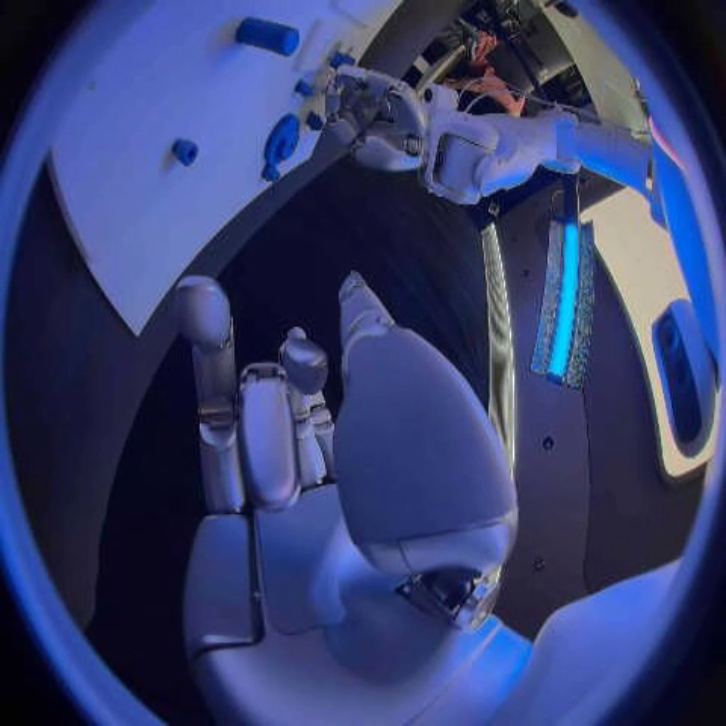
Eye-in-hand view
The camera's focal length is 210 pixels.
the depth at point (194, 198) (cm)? The range from the camera to point (194, 198) is 13.0 centimetres.
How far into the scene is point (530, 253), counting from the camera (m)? The depth of point (530, 253) is 1.700 metres.
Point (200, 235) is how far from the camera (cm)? Relative to the camera, point (200, 235) sits at a depth of 17.6 centimetres.
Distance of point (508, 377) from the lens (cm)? Looking through the camera, point (508, 377) is about 147.5 centimetres away.
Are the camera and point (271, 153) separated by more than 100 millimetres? Yes.
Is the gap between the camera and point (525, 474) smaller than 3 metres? Yes.
